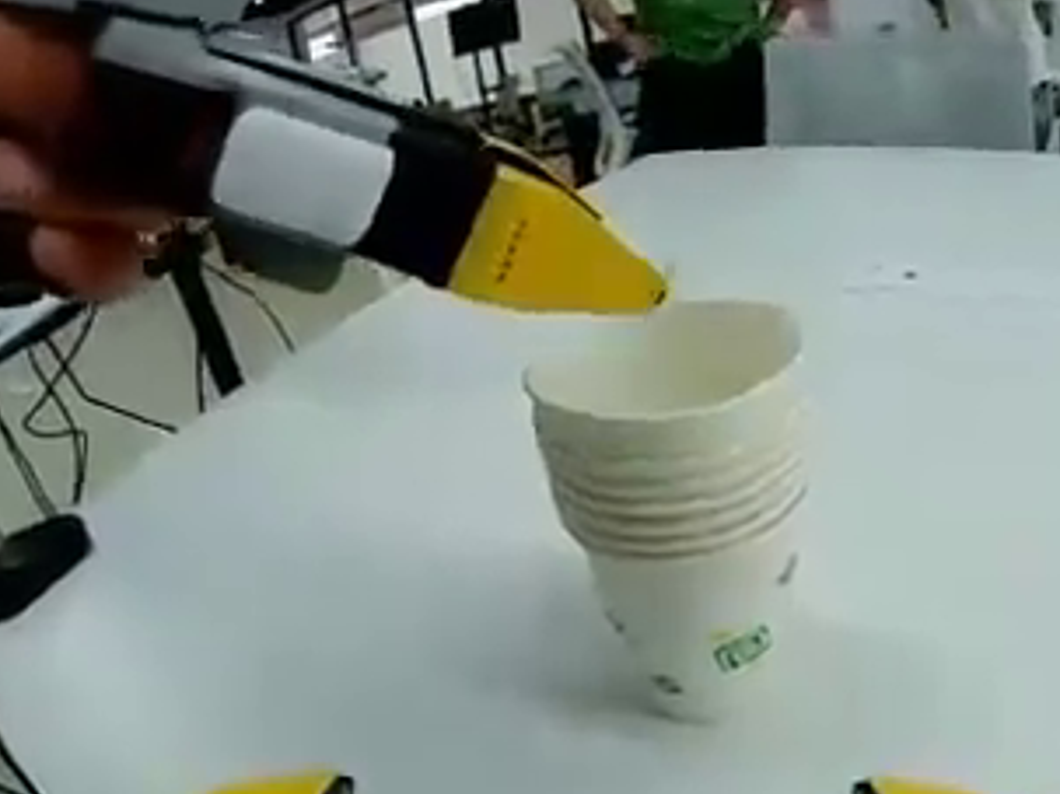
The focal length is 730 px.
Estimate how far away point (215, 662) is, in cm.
29.3
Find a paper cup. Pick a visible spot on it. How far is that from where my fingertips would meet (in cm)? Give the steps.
Where the fingertips would meet: pixel (659, 721), depth ≈ 12.8 cm
Paper cup: pixel (704, 624), depth ≈ 20.8 cm
Forward = object depth − fingertip depth = 20.8 − 12.8 = 8.0 cm
Right of the fingertips ≈ 2.0 cm
Down from the fingertips ≈ 0.4 cm
Straight-line distance = √(forward² + right² + down²) = √(8.0² + 2.0² + 0.4²) = 8.3 cm
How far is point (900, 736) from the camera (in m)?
0.21
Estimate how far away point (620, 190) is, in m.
0.97
